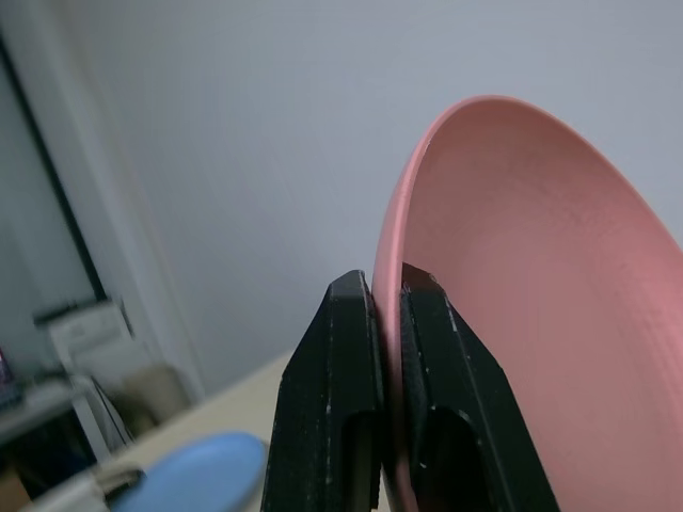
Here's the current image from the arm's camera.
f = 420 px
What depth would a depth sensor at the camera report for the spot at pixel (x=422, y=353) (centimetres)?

6.5 cm

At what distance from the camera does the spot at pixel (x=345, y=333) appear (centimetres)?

6.8 cm

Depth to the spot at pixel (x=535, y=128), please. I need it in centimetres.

15.8 cm

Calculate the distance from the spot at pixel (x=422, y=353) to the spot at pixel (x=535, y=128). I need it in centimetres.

12.8 cm

